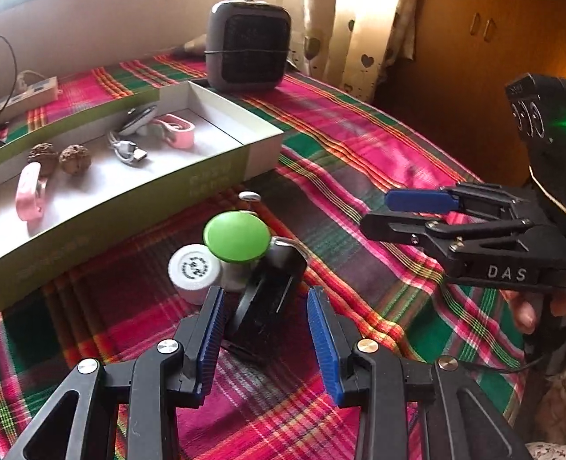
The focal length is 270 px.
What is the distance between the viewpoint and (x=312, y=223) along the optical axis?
195 mm

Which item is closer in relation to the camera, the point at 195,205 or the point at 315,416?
the point at 315,416

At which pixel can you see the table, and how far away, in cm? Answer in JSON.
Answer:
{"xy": [355, 154], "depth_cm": 28.0}

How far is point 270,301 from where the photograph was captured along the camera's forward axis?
0.126 m

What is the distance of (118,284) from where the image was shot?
131mm

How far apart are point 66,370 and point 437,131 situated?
1.169 meters

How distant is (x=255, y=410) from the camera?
0.105 metres

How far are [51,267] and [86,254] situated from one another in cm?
2.4

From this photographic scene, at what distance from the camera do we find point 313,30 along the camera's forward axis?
17.76 inches

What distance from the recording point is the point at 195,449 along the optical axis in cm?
8.6

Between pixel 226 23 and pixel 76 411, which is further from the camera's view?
pixel 226 23

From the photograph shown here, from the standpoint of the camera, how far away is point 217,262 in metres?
0.132

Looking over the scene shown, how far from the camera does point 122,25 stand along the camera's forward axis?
37.2 centimetres

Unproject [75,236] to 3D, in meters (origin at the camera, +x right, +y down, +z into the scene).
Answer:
(-0.111, 0.004, 0.117)

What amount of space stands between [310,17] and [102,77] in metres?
0.418

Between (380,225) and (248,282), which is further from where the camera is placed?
(380,225)

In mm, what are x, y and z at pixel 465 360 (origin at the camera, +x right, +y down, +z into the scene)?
(122, 86, 137)

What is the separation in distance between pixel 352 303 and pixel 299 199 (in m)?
0.090
